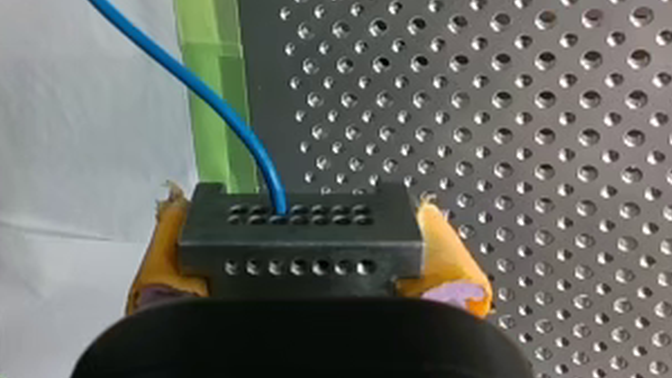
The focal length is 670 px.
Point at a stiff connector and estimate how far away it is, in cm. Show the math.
Position in the image: (304, 228)
Endpoints: (178, 240), (421, 240)
Size in pixels = 421 - 178 = 243 px
Actual size ~ 4.1 cm
Distance from the camera = focal length * actual size / size in pixels = 670 * 4.1 / 243 = 11.3 cm
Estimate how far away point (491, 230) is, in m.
0.377
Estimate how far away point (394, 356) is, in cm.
7.8
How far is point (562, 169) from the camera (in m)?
0.348
